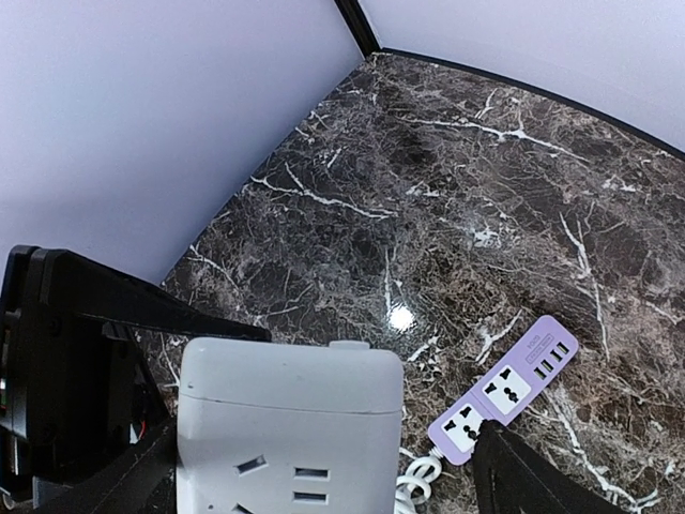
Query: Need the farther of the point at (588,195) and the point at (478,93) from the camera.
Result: point at (478,93)
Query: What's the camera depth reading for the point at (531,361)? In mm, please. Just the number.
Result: 288
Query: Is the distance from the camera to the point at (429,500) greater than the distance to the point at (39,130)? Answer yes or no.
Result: No.
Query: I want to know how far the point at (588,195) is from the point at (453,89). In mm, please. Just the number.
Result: 269
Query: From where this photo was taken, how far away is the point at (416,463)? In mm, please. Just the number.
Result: 298
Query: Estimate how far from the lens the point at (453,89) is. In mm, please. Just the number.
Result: 508
